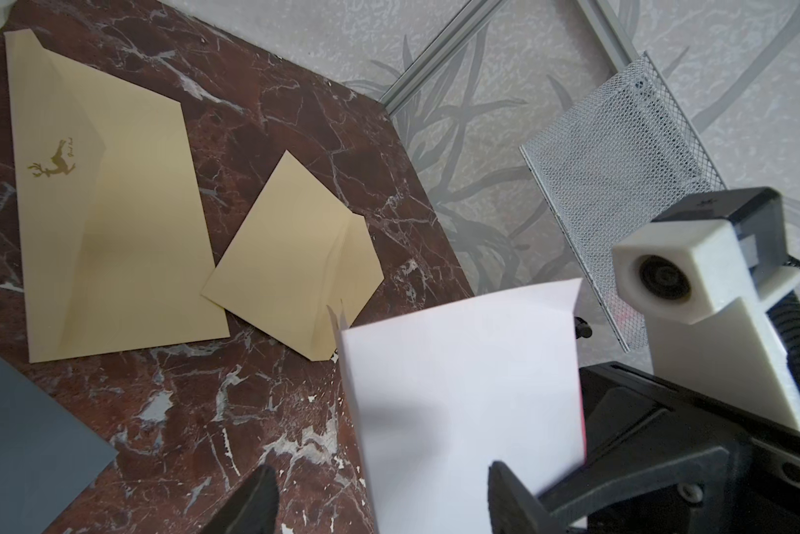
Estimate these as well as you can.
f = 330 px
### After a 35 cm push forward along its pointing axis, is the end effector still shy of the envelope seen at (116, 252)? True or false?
false

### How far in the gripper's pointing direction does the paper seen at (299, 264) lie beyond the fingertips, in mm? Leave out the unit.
261

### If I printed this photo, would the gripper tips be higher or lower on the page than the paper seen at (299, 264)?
lower

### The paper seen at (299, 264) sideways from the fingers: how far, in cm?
left: 8.9

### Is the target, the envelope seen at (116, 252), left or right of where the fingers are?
left

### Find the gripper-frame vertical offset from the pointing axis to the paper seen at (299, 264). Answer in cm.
down: 4.5

